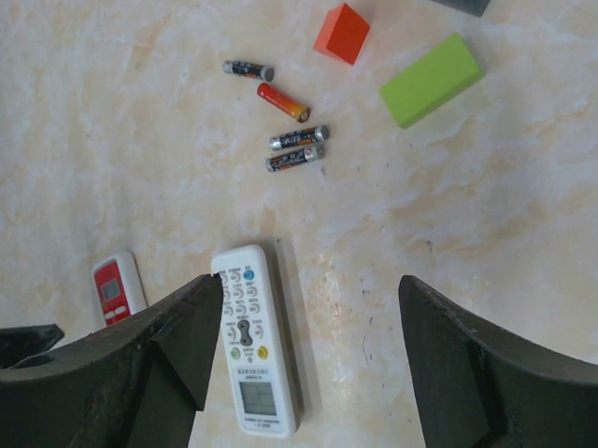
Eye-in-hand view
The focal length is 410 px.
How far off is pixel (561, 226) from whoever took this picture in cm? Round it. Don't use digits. nineteen centimetres
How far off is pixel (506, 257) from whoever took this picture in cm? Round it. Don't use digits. twenty-one centimetres
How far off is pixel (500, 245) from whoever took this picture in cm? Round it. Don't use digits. twenty-one centimetres
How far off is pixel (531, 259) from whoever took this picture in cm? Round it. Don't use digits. twenty centimetres
